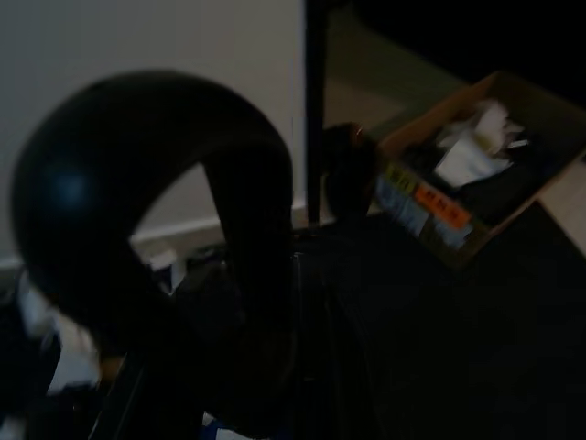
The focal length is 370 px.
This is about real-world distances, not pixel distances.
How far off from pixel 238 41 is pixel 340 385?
1.718 ft

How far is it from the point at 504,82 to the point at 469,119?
0.452 ft

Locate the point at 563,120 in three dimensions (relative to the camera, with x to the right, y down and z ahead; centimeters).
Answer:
(61.4, -21.0, 83.3)

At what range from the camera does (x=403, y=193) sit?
0.777m

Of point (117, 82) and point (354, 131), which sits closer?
point (117, 82)

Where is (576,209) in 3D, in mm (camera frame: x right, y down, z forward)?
(677, -9, 875)

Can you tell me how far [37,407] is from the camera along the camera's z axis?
2.171 ft

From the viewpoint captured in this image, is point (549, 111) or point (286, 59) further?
point (549, 111)

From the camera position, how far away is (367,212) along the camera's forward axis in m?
0.882

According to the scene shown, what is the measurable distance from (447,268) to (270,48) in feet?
1.857

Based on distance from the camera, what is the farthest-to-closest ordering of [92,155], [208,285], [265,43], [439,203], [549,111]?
[549,111] → [439,203] → [265,43] → [208,285] → [92,155]

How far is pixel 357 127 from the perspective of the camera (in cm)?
91.3

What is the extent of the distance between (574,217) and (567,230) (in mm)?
49

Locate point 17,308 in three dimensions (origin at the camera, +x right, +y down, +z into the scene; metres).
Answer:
(-0.561, 0.195, 0.755)

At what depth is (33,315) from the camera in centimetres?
71.6

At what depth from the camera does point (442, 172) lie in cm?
73.3

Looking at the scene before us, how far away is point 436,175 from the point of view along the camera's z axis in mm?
739

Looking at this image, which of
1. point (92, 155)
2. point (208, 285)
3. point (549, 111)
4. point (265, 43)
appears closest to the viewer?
point (92, 155)

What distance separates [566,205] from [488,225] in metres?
0.357

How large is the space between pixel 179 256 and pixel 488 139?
0.725 meters

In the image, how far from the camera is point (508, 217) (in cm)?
66.8

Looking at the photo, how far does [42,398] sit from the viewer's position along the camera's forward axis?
668 mm
